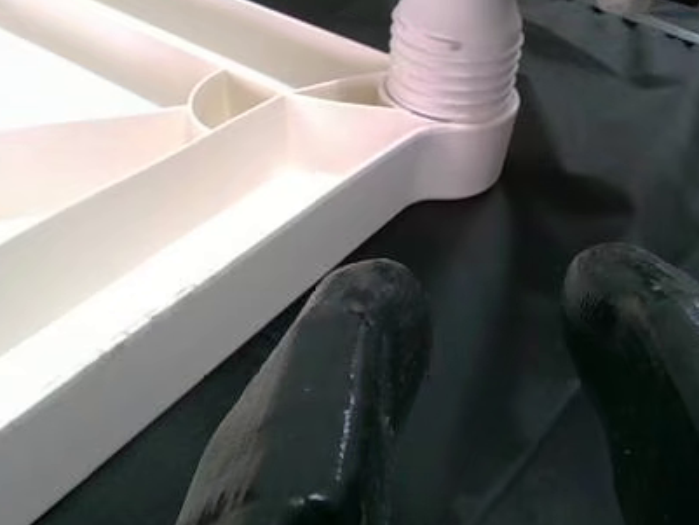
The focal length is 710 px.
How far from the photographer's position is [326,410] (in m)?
0.065

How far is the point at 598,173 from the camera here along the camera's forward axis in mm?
298

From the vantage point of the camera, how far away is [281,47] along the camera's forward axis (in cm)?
30.6

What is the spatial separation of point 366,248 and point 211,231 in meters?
0.052

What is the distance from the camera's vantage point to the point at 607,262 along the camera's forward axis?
0.083m

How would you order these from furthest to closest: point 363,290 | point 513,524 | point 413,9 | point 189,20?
point 189,20, point 413,9, point 513,524, point 363,290

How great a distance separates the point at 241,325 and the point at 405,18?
12.6 cm

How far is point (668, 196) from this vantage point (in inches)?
11.40

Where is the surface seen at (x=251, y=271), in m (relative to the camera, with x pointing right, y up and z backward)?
(-0.026, -0.002, -0.197)

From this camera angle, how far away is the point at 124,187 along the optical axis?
0.216 m

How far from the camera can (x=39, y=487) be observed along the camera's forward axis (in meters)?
0.168

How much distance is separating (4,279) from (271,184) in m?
0.099

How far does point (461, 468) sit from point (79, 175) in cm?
15.8

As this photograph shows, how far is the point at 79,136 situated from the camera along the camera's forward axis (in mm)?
248

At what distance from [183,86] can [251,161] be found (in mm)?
60

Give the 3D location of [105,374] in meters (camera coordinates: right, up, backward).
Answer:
(-0.055, -0.025, -0.169)

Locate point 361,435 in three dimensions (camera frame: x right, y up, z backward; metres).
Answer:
(0.001, -0.015, -0.064)

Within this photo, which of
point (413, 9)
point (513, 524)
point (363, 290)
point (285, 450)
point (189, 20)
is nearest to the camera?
point (285, 450)

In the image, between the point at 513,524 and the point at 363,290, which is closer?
the point at 363,290

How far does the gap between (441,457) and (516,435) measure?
2.2 centimetres

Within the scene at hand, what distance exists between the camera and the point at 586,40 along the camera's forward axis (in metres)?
0.404

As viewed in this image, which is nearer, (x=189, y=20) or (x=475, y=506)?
(x=475, y=506)
